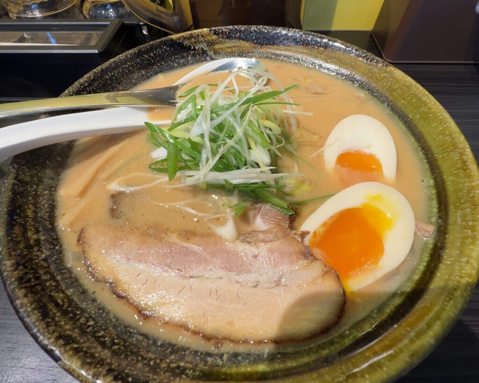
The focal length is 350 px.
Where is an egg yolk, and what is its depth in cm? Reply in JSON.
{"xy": [352, 239], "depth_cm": 16.0}
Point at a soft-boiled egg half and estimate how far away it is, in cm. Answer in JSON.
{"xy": [361, 232], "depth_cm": 16.0}
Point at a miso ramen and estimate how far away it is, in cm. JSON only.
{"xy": [246, 209], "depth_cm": 18.5}
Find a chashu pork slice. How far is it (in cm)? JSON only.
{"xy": [218, 280], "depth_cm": 16.0}
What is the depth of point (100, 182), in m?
0.197
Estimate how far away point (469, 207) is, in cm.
15.7
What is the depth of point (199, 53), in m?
0.261
